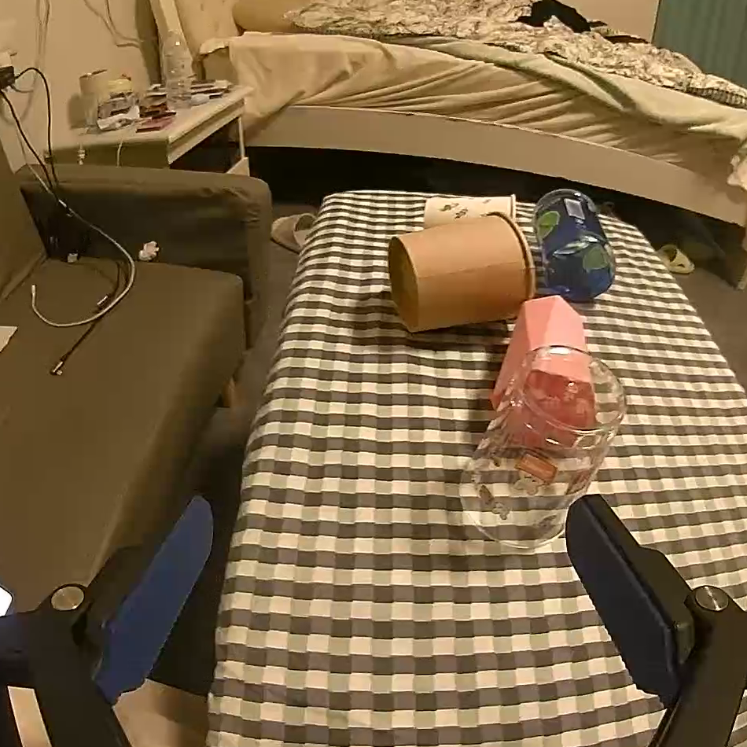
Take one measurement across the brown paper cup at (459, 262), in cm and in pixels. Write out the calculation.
True size ~ 7.5 cm
Opposite edges: (453, 222), (470, 323)
Size in the image = sqrt((470 - 453)**2 + (323 - 222)**2) = 102 px
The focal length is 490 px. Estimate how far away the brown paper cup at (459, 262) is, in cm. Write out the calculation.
Depth = focal length * true size / size in the image = 490 * 7.5 / 102 = 36.0 cm
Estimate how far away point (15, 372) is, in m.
0.575
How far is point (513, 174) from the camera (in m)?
1.592
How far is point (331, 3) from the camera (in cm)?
129.8
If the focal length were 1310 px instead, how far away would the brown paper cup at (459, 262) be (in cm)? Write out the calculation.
Depth = focal length * true size / size in the image = 1310 * 7.5 / 102 = 96.3 cm
